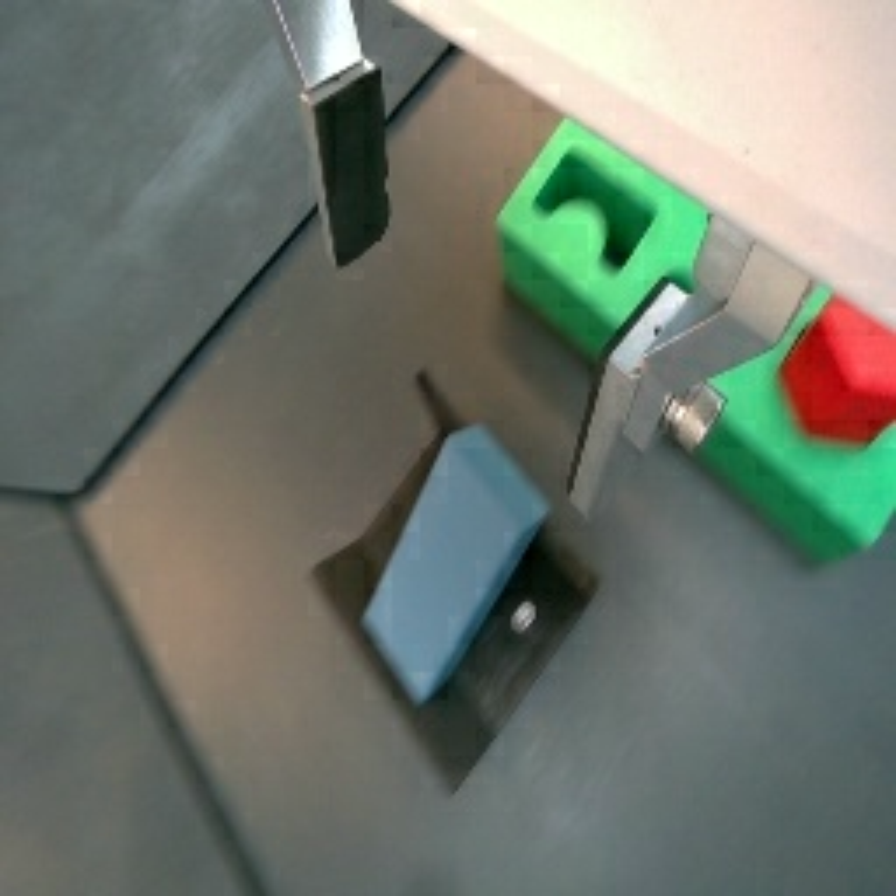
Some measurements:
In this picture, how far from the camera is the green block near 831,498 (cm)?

The z-distance from the camera to the green block near 831,498 is 25.8 cm.

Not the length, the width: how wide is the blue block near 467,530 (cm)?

The blue block near 467,530 is roughly 5.2 cm across.

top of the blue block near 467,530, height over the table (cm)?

The top of the blue block near 467,530 is 9.0 cm above the table.

